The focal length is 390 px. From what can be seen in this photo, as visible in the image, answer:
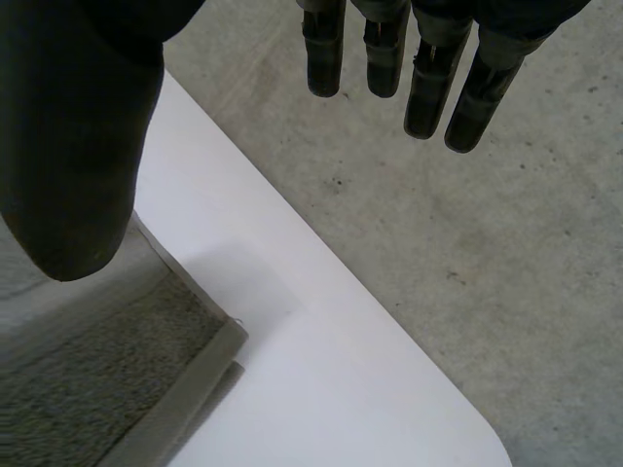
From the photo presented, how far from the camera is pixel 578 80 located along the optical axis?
0.43m

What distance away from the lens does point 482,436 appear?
0.50m

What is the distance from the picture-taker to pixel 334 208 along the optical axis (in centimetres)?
55.9

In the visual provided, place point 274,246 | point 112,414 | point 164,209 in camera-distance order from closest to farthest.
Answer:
point 112,414
point 164,209
point 274,246

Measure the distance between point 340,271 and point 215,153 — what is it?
9.37 inches

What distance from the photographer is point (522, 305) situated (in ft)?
1.66

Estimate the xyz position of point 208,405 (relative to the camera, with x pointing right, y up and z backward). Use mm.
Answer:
(-61, -107, -233)

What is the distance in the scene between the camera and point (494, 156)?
1.570 ft

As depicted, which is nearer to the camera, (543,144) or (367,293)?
(543,144)

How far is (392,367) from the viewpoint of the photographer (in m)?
0.45

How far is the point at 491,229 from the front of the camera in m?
0.50

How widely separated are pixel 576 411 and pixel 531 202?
292 millimetres

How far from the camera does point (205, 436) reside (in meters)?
0.22

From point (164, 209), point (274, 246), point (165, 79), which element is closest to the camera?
point (164, 209)

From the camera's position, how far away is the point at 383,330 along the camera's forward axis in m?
0.50

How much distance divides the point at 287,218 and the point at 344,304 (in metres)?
0.15

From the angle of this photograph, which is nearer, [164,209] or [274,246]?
[164,209]

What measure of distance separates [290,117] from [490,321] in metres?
0.40

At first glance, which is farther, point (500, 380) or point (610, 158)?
point (500, 380)

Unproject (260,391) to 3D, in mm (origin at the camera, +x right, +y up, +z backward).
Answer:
(-33, -113, -267)

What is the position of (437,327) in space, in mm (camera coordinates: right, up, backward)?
(186, -139, -549)

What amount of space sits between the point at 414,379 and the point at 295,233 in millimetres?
237

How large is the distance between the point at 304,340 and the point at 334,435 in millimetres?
86
